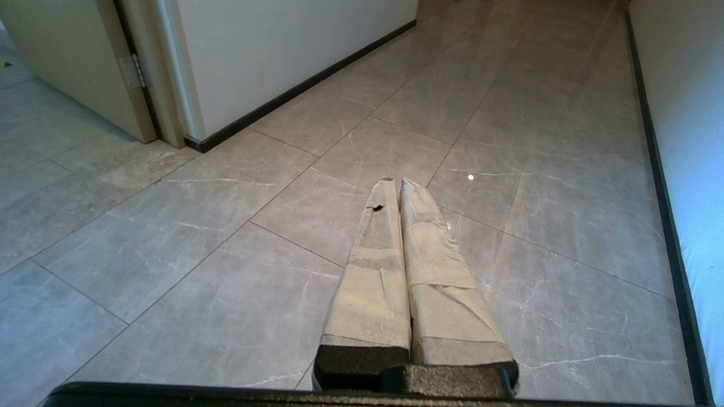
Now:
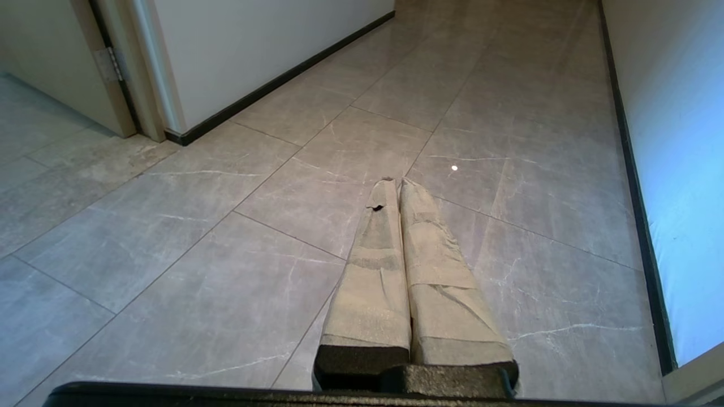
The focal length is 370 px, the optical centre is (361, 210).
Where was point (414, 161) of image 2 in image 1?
[434, 175]
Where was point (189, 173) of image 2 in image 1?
[207, 181]
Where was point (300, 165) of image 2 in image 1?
[318, 176]
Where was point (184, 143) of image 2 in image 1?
[203, 150]
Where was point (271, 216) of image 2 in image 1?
[287, 228]
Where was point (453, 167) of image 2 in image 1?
[473, 181]
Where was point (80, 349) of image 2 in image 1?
[92, 359]
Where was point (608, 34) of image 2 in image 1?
[636, 46]
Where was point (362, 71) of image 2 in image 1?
[382, 80]
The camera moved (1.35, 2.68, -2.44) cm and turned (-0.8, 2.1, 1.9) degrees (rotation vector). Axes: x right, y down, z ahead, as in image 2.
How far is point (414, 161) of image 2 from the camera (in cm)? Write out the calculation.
Same point in image 1: (434, 175)
Lens distortion: small
With the camera's turn undone = (434, 175) rotated by (0.8, -2.1, -1.9) degrees = (419, 168)
Parallax in y = 168 - 161 = 7 px, too small to triangulate
Depth by eye ≈ 141.1 cm
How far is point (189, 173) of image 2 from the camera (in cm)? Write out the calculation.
Same point in image 1: (207, 181)
Lens distortion: small
With the camera's turn undone = (207, 181) rotated by (0.8, -2.1, -1.9) degrees = (190, 181)
Parallax in y = 181 - 173 = 8 px, too small to triangulate
Depth by eye ≈ 121.8 cm
